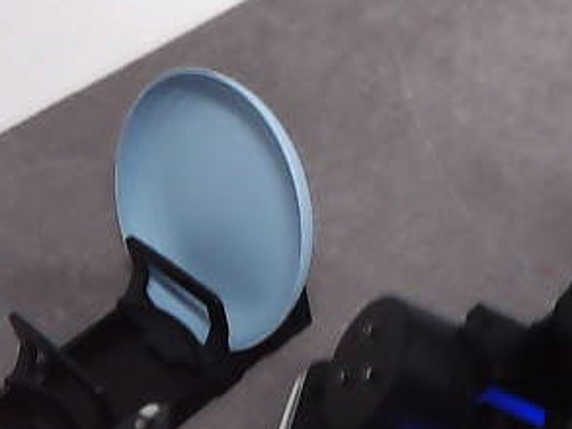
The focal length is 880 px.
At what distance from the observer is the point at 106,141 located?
90.4cm

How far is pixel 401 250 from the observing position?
28.28 inches

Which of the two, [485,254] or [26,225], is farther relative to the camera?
[26,225]

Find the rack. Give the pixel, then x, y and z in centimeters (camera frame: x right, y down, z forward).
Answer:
(26,412), at (-18.0, 13.9, 63.5)

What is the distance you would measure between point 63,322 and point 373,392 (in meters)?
0.410

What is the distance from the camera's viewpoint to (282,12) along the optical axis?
1.042m

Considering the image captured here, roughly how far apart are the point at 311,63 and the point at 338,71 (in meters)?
0.035

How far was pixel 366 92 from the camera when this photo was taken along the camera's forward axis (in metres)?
0.895

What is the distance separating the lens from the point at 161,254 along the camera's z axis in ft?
2.225

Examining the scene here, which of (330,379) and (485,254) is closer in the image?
(330,379)

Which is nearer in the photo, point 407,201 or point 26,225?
point 407,201

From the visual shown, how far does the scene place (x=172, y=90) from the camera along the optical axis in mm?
650

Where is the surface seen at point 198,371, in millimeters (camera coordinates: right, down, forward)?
(-62, 113, 637)

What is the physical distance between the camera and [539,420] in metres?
0.368

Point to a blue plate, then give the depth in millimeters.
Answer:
(211, 205), 655 millimeters

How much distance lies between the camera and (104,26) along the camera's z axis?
3.201ft

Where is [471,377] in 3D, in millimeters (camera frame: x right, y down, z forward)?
(79, 69, 369)

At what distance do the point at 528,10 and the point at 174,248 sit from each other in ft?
1.714

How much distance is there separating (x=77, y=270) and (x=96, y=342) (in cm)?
10.2
